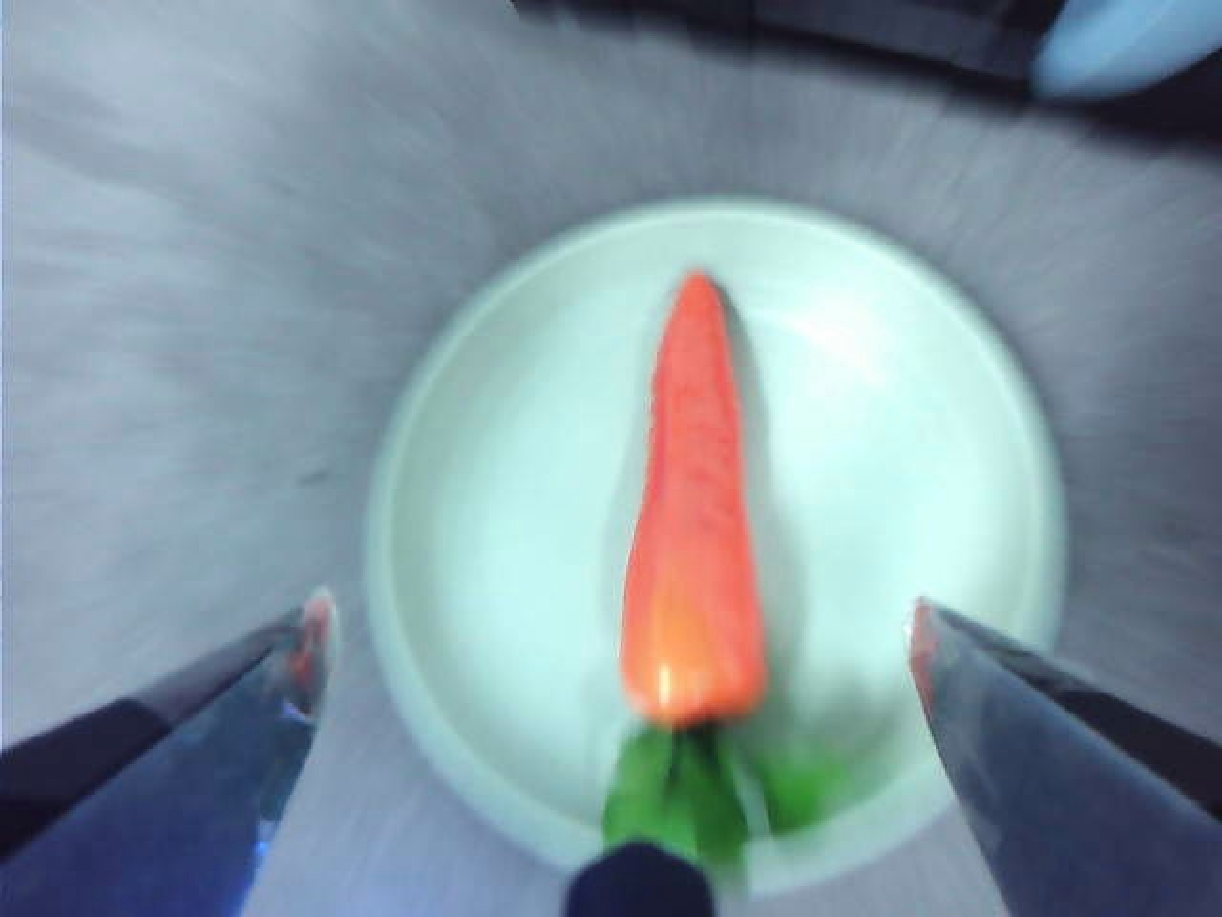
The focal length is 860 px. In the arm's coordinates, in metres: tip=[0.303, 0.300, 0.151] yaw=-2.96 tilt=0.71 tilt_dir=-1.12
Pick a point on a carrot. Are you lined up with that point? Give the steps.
Carrot: pixel (694, 667)
Going straight down, the gripper lands at: (706, 668)
Gap right in the picture ~ -0.003 m
Gap up in the picture ~ 0.000 m
Picture right, in the arm's axes = (cos(yaw), sin(yaw)) = (cos(-2.96), sin(-2.96)) = (-0.984, -0.181)
Picture up, in the arm's axes = (-sin(yaw), cos(yaw)) = (0.181, -0.984)
Move = gap right * picture right + gap up * picture up = -0.003 * (-0.984, -0.181) + 0.000 * (0.181, -0.984) = (0.003, 0.001) m
Target = tip + move = (0.303, 0.300) + (0.003, 0.001) = (0.306, 0.301) m
Length of the move = sqrt(0.003**2 + 0.001**2) = 0.003 m
Lined up (within 0.02 m)? 0.003 < 0.02, so yes
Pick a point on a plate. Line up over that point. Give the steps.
Plate: pixel (902, 469)
Going straight down, the gripper lands at: (706, 668)
Gap right in the picture ~ 0.057 m
Gap up in the picture ~ 0.060 m
Picture right, in the arm's axes = (cos(yaw), sin(yaw)) = (cos(-2.96), sin(-2.96)) = (-0.984, -0.181)
Picture up, in the arm's axes = (-sin(yaw), cos(yaw)) = (0.181, -0.984)
Move = gap right * picture right + gap up * picture up = 0.057 * (-0.984, -0.181) + 0.060 * (0.181, -0.984) = (-0.045, -0.069) m
Target = tip + move = (0.303, 0.300) + (-0.045, -0.069) = (0.258, 0.231) m
Length of the move = sqrt((-0.045)**2 + (-0.069)**2) = 0.082 m
Lined up to begin with (within 0.02 m)? 0.082 >= 0.02, so no
